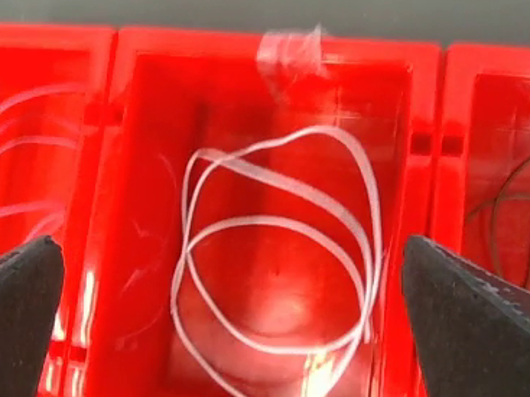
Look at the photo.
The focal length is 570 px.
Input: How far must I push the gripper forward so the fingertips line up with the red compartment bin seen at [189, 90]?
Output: Roughly 11 centimetres
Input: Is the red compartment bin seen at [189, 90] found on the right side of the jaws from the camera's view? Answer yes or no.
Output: No
